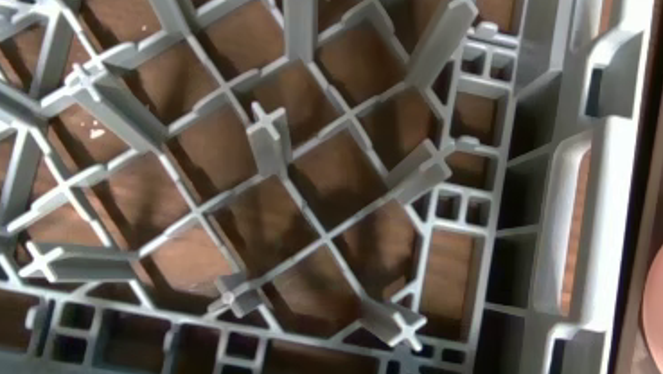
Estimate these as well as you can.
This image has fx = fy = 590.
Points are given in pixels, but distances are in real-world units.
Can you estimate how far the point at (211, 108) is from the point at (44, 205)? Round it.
approx. 8 cm
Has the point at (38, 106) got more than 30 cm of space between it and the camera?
no
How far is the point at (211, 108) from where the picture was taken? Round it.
approx. 26 cm
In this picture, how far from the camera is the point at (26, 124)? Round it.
approx. 25 cm
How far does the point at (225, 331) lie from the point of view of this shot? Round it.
approx. 24 cm
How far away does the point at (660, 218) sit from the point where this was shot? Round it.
approx. 27 cm
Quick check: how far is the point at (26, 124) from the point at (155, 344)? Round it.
approx. 10 cm
